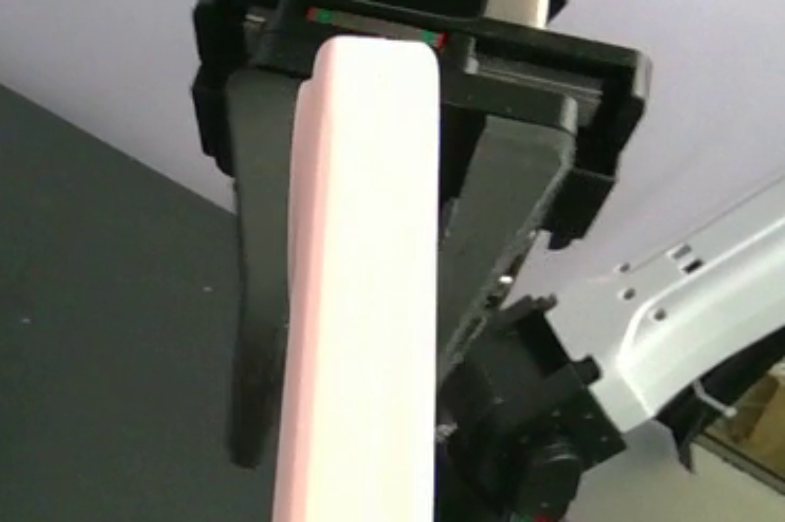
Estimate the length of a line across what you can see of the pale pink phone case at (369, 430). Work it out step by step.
Actual size ≈ 1.3 cm
Edges: (283, 425), (433, 434)
Size in pixels = sqrt((433 - 283)^2 + (434 - 425)^2) = 150 px
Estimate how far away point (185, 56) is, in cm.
66.3
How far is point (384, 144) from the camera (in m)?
0.081
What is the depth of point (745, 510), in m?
0.729
